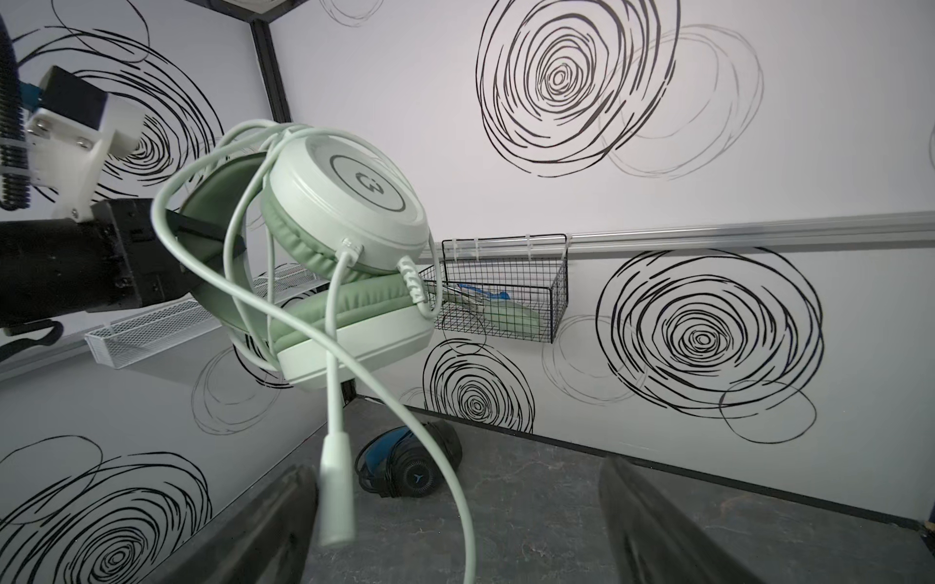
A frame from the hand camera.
- Would the hand remain short of the earcup @ (371, 297) following a 4.1 cm forward move along its axis? Format: JSON
- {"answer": true}
- In the wrist cam view, is the earcup @ (371, 297) up or down from where the gripper points, and by how much in centimeters? Format: JSON Positive means down.
- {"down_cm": -0.4}
- Q: lateral offset of the earcup @ (371, 297) from the end effector's fingertips. Measure in centimeters. Format: JSON Count right as positive.
- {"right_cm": -4.4}
